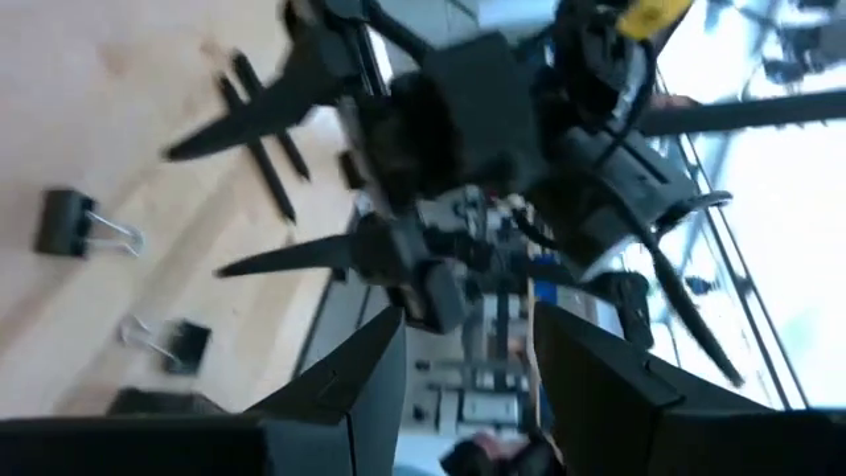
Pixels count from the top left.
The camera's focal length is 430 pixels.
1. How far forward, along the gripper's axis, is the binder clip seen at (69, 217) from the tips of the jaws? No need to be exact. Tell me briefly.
About 0.10 m.
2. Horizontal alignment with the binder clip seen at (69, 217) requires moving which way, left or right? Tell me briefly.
I'd say left.
